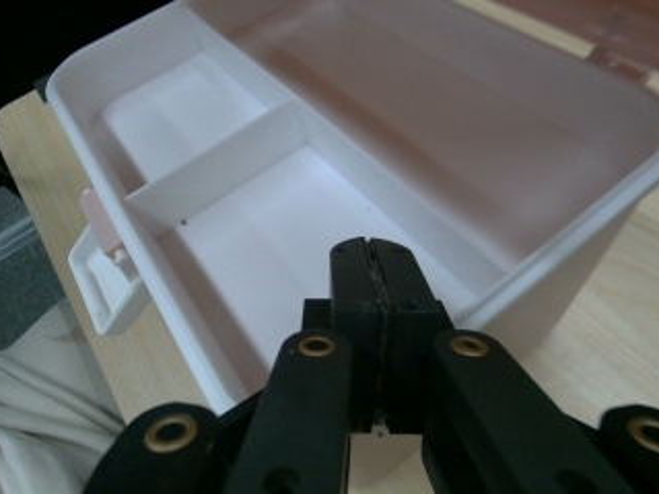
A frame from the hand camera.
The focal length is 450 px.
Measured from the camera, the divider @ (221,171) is 170 mm away.
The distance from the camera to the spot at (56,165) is 377 mm.
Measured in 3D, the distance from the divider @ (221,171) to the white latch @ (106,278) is 62 mm.
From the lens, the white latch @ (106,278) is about 175 mm away.
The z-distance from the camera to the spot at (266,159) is 179 mm.
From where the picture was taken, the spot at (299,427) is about 53 mm away.
